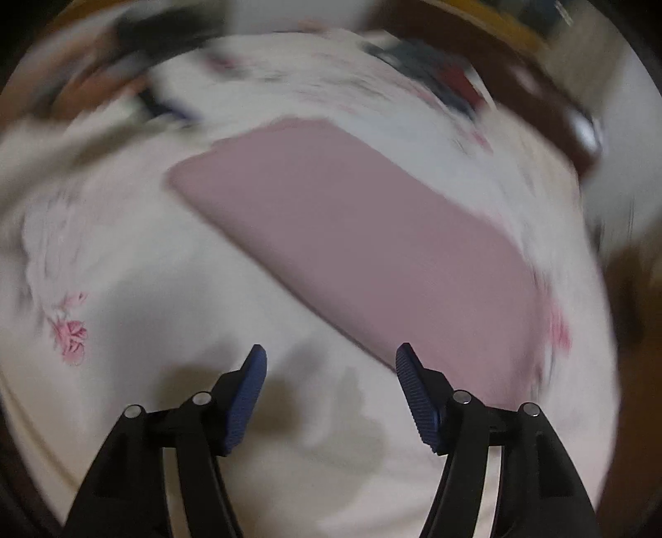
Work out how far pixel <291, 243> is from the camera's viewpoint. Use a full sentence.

Looking through the camera, pixel <291, 243> is about 21.1 cm away.

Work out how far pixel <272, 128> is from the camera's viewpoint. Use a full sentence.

Looking through the camera, pixel <272, 128> is about 30.7 cm away.

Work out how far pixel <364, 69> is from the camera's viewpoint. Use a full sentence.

Looking through the camera, pixel <364, 69> is about 63.6 cm away.

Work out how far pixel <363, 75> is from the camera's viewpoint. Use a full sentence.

Looking through the camera, pixel <363, 75> is about 59.2 cm away.

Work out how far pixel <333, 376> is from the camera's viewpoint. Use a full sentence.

Looking through the camera, pixel <333, 376> is about 15.7 cm away.

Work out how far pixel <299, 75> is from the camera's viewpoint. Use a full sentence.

Looking through the camera, pixel <299, 75> is about 46.6 cm away.

